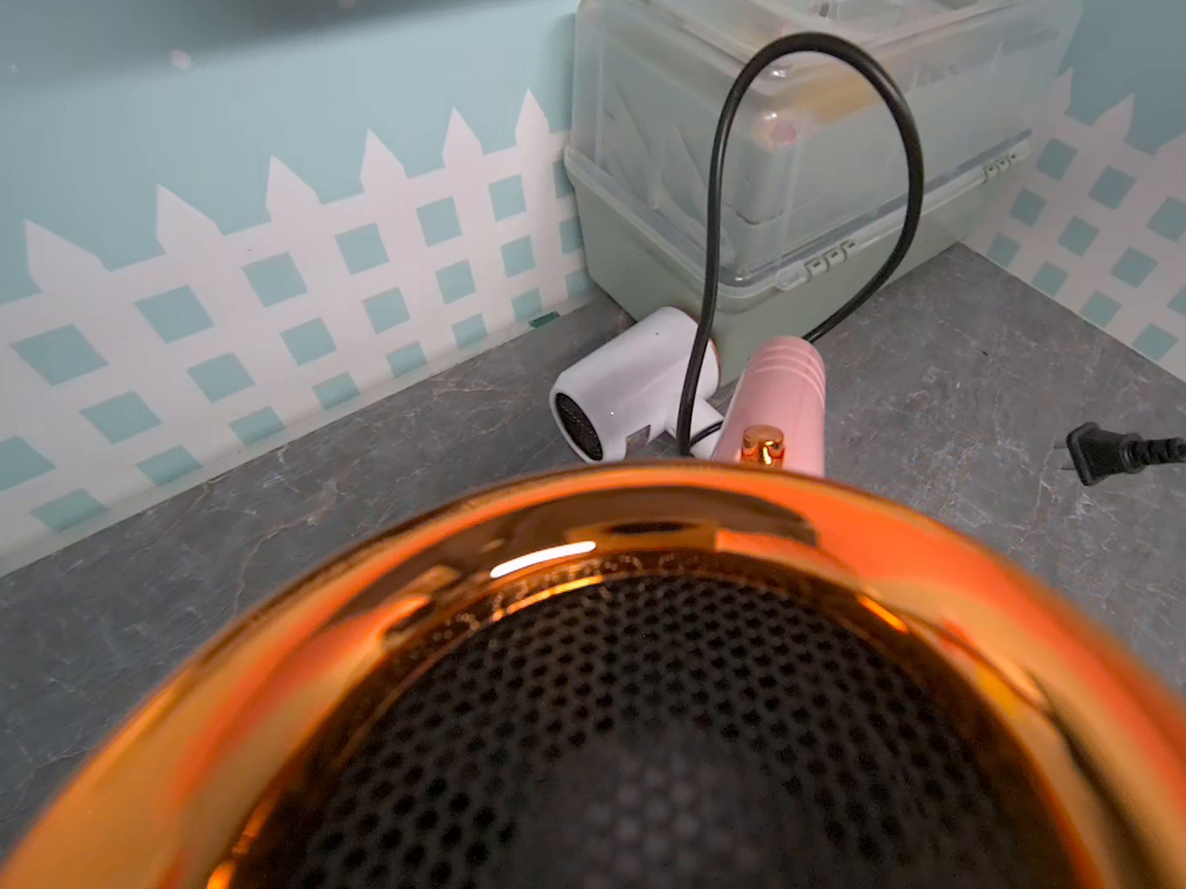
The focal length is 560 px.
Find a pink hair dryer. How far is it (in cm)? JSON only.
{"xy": [771, 434], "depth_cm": 17.2}
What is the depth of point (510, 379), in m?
0.47
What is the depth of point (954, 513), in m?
0.43
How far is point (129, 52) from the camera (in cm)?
27.7
